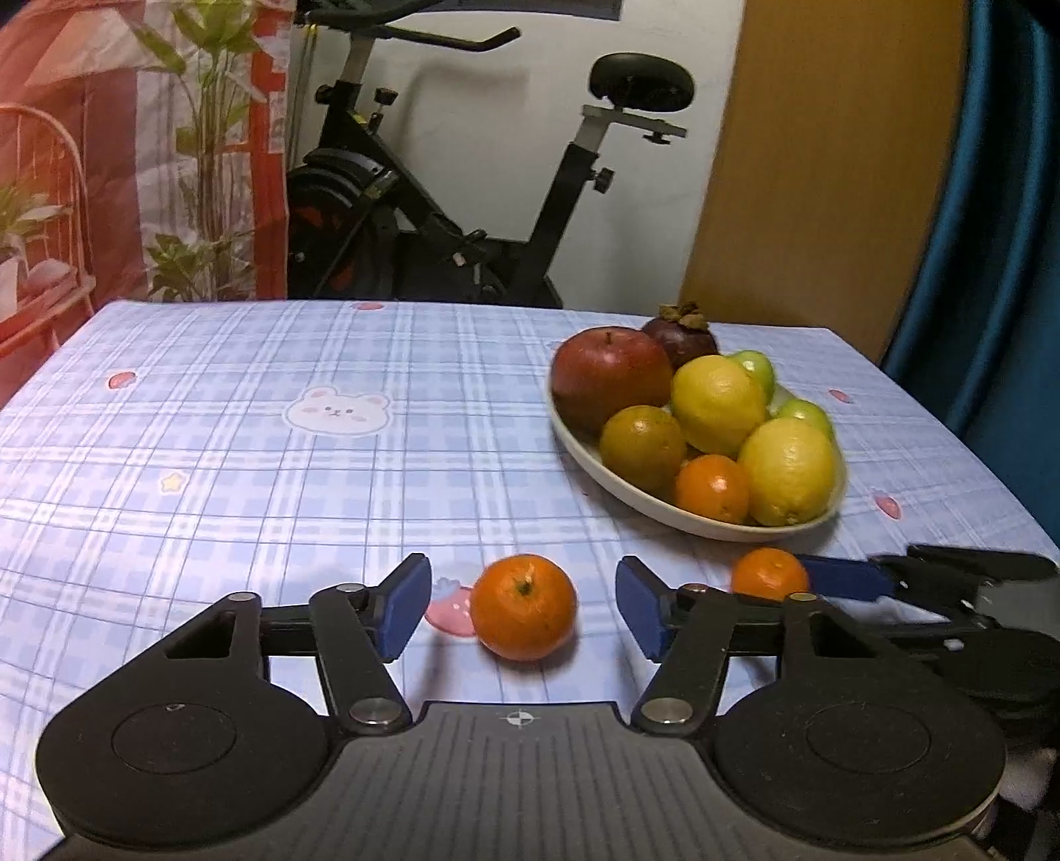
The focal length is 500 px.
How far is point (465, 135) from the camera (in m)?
1.112
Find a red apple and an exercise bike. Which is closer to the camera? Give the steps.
Red apple: at (605, 369), depth ≈ 25.5 cm
Exercise bike: at (348, 243), depth ≈ 103.9 cm
Depths: 25.5 < 103.9
Answer: red apple
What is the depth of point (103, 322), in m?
0.352
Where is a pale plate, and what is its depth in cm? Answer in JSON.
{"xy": [564, 434], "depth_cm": 25.0}
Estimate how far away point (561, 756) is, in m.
0.053
